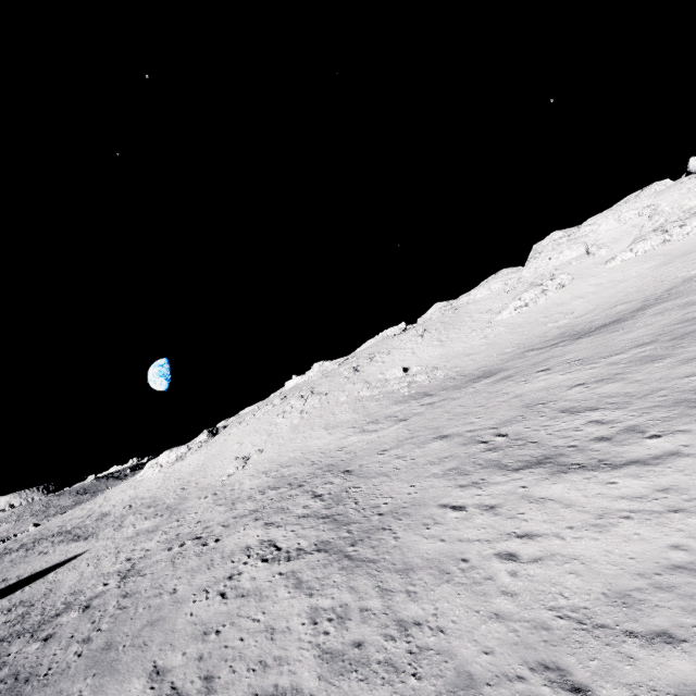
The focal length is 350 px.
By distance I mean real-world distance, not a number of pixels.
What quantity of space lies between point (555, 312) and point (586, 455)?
117 feet

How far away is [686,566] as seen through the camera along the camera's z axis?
8.09m

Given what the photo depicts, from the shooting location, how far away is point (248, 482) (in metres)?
32.8

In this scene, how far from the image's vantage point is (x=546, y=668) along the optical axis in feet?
23.6

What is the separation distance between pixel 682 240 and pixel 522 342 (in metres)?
24.7

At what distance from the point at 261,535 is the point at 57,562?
2621cm

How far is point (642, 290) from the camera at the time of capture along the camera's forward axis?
1463 inches

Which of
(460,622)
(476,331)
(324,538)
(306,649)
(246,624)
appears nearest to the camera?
(460,622)

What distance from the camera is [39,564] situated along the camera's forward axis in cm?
3169

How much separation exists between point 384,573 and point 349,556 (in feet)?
6.96

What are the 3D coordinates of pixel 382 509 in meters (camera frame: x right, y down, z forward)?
(1.59, 7.49, 16.14)

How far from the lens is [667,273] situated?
1489 inches

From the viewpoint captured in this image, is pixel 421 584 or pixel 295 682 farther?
pixel 421 584

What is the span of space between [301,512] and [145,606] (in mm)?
7977

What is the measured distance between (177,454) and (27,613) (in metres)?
32.6

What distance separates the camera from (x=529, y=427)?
18.0m

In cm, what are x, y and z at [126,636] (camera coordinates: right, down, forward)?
(-876, 1143, 1378)

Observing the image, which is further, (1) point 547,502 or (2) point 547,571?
(1) point 547,502

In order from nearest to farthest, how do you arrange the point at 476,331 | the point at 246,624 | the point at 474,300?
the point at 246,624
the point at 476,331
the point at 474,300

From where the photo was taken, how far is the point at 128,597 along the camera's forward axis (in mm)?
17672

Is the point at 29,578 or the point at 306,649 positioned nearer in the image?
the point at 306,649

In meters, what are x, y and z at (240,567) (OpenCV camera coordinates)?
(-4.91, 10.05, 15.95)

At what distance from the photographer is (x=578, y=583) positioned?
8.81 meters
